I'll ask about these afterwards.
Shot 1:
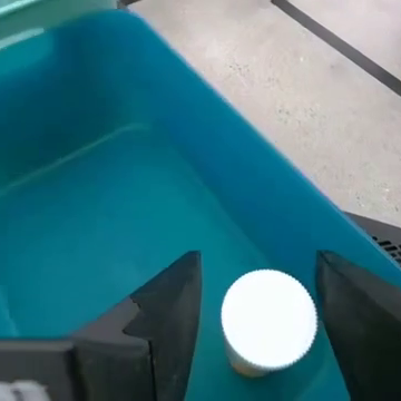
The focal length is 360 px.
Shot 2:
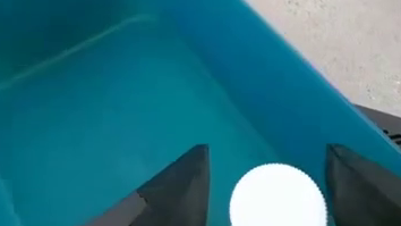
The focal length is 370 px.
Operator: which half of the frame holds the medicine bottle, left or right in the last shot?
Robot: right
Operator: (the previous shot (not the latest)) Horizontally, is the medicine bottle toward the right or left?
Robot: right
